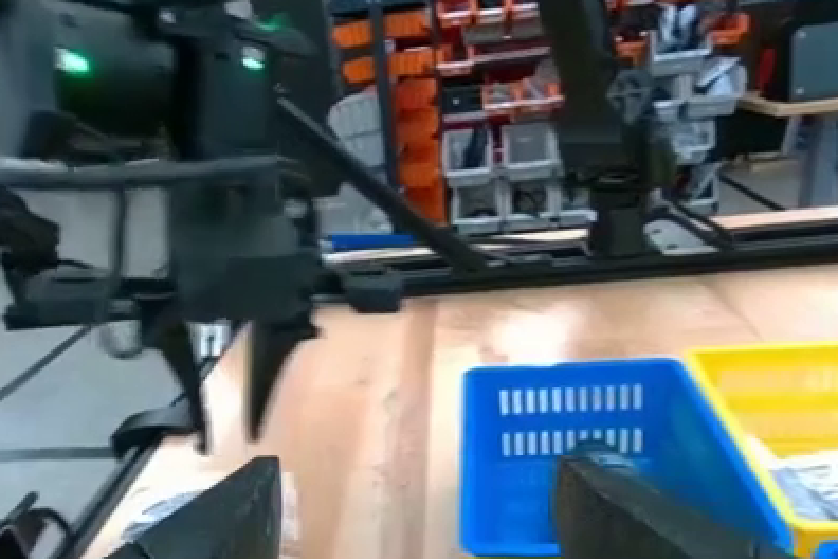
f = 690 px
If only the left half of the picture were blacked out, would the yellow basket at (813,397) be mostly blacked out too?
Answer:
No.
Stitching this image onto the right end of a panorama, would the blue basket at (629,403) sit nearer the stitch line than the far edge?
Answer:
No.
